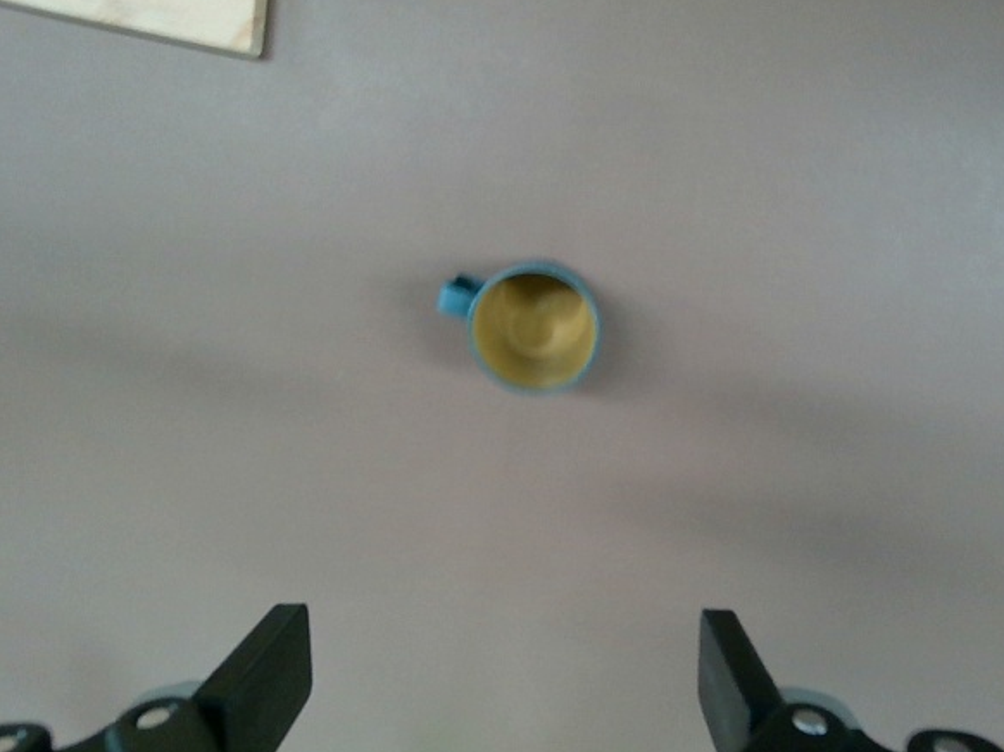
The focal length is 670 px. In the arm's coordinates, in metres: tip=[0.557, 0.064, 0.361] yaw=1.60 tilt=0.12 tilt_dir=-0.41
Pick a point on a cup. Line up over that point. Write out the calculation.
Cup: pixel (533, 318)
Spot straight below the gripper: (559, 354)
Gap right in the image ≈ -0.020 m
Gap up in the image ≈ 0.026 m
Image right, in the arm's axes = (cos(yaw), sin(yaw)) = (cos(1.60), sin(1.60)) = (-0.029, 1.000)
Image up, in the arm's axes = (-sin(yaw), cos(yaw)) = (-1.000, -0.029)
Move = gap right · image right + gap up · image up = -0.020 · (-0.029, 1.000) + 0.026 · (-1.000, -0.029) = (-0.025, -0.021) m
Target = tip + move = (0.557, 0.064) + (-0.025, -0.021) = (0.532, 0.043) m
Length of the move = √((-0.025)² + (-0.021)²) = 0.033 m
Lined up already (within 0.02 m)? 0.033 ≥ 0.02, so no
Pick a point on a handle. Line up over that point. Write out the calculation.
Handle: pixel (456, 295)
Spot straight below the gripper: (559, 354)
Gap right in the image ≈ -0.065 m
Gap up in the image ≈ 0.052 m
Image right, in the arm's axes = (cos(yaw), sin(yaw)) = (cos(1.60), sin(1.60)) = (-0.029, 1.000)
Image up, in the arm's axes = (-sin(yaw), cos(yaw)) = (-1.000, -0.029)
Move = gap right · image right + gap up · image up = -0.065 · (-0.029, 1.000) + 0.052 · (-1.000, -0.029) = (-0.050, -0.067) m
Target = tip + move = (0.557, 0.064) + (-0.050, -0.067) = (0.507, -0.003) m
Length of the move = √((-0.050)² + (-0.067)²) = 0.084 m
Lined up already (within 0.02 m)? 0.084 ≥ 0.02, so no
